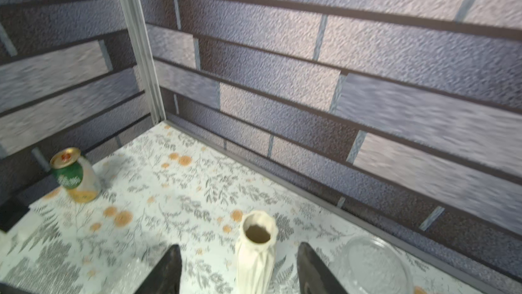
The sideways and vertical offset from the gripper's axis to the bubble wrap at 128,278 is 7.9 inches to the left and 11.9 inches down.
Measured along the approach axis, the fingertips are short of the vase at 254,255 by 4.9 inches.
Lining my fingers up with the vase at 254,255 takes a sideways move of 0.8 inches to the right.
